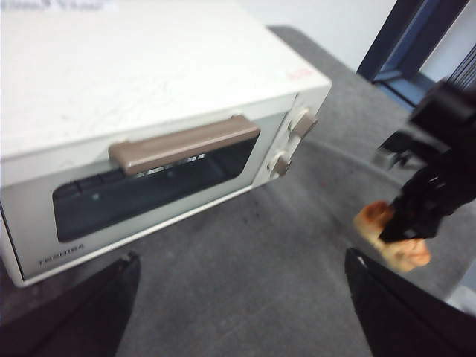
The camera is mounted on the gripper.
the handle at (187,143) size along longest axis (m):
0.135
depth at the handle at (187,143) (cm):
27.5
